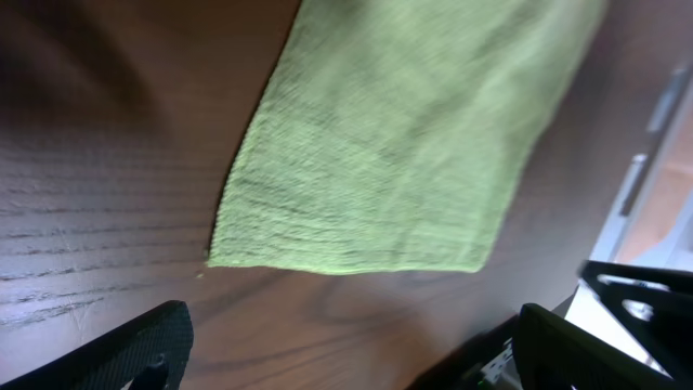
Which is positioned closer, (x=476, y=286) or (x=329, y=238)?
(x=329, y=238)

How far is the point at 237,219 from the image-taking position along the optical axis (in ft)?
0.564

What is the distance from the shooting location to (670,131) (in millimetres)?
912

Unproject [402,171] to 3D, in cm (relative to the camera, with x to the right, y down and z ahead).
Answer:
(3.7, -1.7, 24.4)

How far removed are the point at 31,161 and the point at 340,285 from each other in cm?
17.9

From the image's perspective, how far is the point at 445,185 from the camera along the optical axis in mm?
288

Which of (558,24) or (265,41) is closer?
(265,41)

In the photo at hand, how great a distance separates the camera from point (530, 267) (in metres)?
0.531

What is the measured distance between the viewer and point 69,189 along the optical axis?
0.403ft

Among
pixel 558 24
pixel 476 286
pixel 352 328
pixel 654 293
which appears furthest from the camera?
pixel 476 286

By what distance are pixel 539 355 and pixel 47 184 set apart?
15.7 cm

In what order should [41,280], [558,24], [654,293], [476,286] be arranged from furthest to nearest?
[476,286] > [558,24] > [654,293] > [41,280]

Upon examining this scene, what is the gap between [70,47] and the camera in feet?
0.359

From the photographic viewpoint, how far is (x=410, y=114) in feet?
0.748

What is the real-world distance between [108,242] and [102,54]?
0.070 metres

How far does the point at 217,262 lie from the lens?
6.83 inches

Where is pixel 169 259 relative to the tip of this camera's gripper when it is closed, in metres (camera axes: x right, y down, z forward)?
(-0.080, -0.005, 0.061)

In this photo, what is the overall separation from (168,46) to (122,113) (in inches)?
1.15

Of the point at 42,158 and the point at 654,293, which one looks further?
the point at 654,293

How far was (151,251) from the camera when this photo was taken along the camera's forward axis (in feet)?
0.491

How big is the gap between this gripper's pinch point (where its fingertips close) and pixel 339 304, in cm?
16.3

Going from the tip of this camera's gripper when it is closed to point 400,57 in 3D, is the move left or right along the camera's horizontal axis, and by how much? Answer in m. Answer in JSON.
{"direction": "right", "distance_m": 0.030}

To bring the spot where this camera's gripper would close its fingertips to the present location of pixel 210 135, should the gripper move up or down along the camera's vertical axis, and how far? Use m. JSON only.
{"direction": "up", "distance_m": 0.059}

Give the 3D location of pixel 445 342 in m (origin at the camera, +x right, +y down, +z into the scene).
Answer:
(0.114, 0.174, 0.414)

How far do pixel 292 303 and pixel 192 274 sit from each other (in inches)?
2.85

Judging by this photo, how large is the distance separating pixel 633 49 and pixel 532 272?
34.5cm

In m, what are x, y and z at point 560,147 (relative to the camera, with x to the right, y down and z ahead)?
(0.260, -0.059, 0.431)
